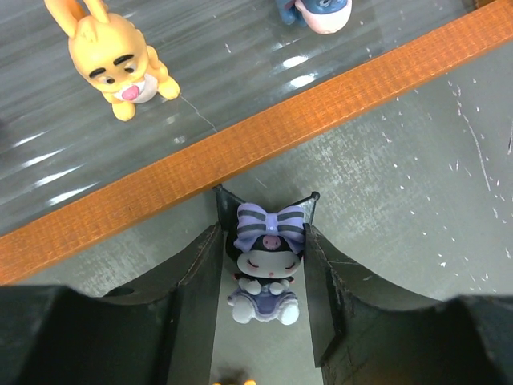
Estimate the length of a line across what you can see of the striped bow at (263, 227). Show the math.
Real span ≈ 2.8 cm
Endpoints: (237, 227), (302, 229)
Apparent span = √((302 − 237)² + (229 − 227)²) = 65 px
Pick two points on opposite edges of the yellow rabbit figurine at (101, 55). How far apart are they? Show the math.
Real span ≈ 2.3 cm
Endpoints: (79, 73), (136, 28)
Apparent span = √((136 − 79)² + (73 − 28)²) = 73 px
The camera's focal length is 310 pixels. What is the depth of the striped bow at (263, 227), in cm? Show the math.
Distance = focal length × real span / apparent span = 310 × 2.8 / 65 = 13.4 cm
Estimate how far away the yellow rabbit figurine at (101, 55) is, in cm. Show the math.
Distance = focal length × real span / apparent span = 310 × 2.3 / 73 = 9.8 cm
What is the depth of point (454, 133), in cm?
17.4
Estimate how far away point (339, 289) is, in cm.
7.9
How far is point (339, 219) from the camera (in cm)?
17.1
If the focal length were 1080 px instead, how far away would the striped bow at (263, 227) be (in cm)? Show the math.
Distance = focal length × real span / apparent span = 1080 × 2.8 / 65 = 46.5 cm
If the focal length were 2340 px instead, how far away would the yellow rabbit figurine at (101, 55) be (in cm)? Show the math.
Distance = focal length × real span / apparent span = 2340 × 2.3 / 73 = 73.7 cm
